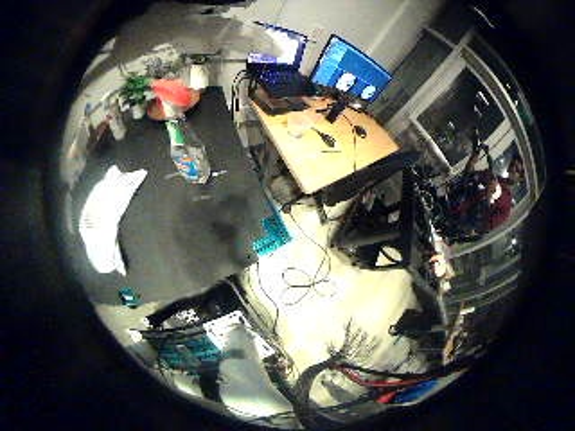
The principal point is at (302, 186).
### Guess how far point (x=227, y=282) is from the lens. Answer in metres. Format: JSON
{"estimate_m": 0.588}

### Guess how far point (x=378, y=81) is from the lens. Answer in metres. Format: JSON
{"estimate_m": 1.008}

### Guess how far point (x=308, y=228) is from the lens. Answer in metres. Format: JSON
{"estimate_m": 1.237}

